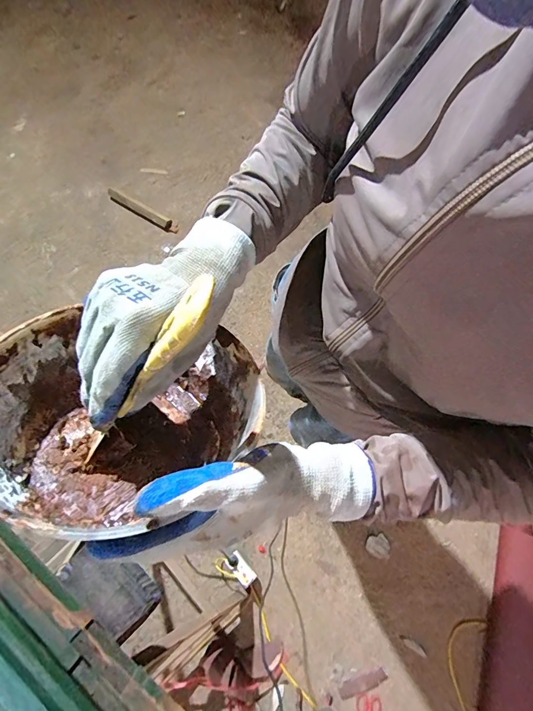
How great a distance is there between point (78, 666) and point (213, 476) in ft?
1.583

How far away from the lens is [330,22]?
0.264 meters

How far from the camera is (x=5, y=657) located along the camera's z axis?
404 mm

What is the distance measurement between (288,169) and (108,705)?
670 mm

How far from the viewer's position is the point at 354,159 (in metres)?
0.231

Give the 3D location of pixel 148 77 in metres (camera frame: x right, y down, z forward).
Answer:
(-0.493, -1.159, 1.587)

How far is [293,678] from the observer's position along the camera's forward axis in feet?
3.871

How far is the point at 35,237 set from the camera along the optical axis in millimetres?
1443

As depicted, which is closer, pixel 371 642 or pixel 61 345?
pixel 61 345

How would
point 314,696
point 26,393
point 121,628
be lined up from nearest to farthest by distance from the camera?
point 26,393 → point 121,628 → point 314,696

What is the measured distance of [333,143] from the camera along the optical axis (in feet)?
1.098

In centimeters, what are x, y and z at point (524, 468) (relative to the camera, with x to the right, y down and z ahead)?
(19.1, 8.4, 28.1)

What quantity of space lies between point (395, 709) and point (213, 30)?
2622mm

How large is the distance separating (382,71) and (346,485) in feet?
0.821

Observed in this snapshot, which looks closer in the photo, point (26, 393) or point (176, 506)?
point (176, 506)

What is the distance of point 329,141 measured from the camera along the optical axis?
1.114 feet

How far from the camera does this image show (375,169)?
0.719 ft

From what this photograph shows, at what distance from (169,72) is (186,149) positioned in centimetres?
38.5

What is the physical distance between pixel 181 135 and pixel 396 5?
155.2cm

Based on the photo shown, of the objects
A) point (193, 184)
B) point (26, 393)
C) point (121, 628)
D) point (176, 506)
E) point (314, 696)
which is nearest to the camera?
point (176, 506)

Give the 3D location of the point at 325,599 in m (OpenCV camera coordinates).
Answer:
(0.195, 0.800, 1.248)

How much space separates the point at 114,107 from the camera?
1.555m

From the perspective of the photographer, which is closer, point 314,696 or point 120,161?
point 314,696
